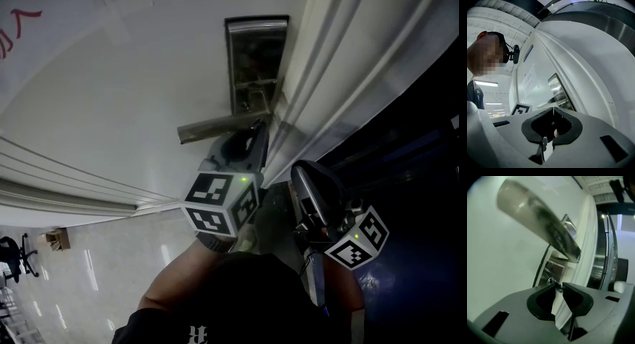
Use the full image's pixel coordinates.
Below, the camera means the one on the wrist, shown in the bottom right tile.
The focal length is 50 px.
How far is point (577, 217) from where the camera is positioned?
0.478ft

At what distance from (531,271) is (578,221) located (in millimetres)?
241

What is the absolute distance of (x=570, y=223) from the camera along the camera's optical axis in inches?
4.81

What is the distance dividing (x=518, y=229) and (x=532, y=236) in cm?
2.7

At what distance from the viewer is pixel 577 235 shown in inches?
6.10

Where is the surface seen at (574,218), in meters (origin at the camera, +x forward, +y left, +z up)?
(0.139, -0.084, 0.159)

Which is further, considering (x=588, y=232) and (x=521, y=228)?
(x=588, y=232)

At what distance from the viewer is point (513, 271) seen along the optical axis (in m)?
0.077

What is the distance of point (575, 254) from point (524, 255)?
8.2 cm

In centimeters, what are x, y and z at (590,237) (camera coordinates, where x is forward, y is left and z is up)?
(15.6, -16.1, 9.3)

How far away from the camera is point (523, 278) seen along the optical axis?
88mm

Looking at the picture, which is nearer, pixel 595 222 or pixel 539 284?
pixel 539 284

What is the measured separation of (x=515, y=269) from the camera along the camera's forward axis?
0.078m

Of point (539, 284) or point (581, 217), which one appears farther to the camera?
point (581, 217)

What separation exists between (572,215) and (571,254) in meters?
0.172

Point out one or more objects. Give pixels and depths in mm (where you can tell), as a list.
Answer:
- small metal key (557,286)
- ring (550,281)
- lock plate (550,264): 103 mm
- blurred handle (537,218)

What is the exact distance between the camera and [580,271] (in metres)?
0.145

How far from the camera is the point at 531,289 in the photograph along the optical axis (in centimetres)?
7.0
